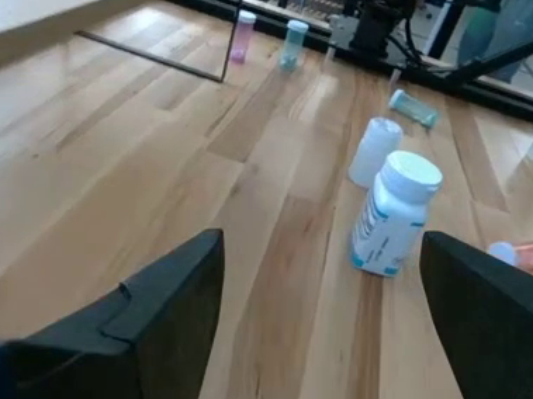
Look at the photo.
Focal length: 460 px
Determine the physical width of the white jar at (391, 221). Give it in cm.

4.2 centimeters

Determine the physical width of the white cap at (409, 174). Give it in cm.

3.8 centimeters

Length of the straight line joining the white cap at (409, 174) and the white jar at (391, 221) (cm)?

3.4 centimeters

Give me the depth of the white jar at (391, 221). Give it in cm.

30.6 centimeters

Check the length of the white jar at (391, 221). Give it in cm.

9.0 centimeters

